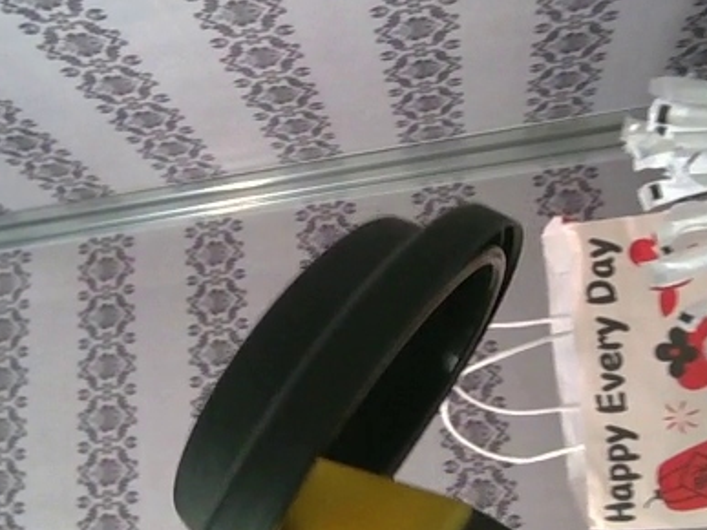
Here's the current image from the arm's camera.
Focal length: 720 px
> From this vantage point, how far off is the surface at <176, 116>?
approximately 71.6 cm
> At what distance from the camera does the surface at <400, 412> appear?
approximately 16.4 cm
> What's the spatial distance between the surface at <13, 139> and the surface at <517, 117>?
approximately 51.8 cm
